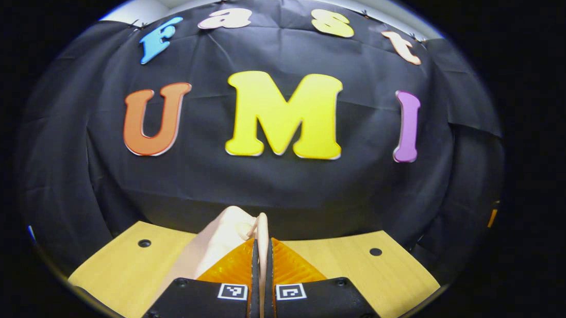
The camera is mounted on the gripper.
- the surface at (316, 248) z distance from camera: 47.2 centimeters
- true distance the surface at (276, 90) to the surface at (361, 73): 31.2 centimeters
- the surface at (288, 161) / the surface at (208, 222) distance: 34.5 centimeters
- the surface at (285, 170) z-depth: 45.7 centimeters
- the surface at (288, 161) z-depth: 45.5 centimeters
- distance from camera to the surface at (361, 73): 44.2 centimeters
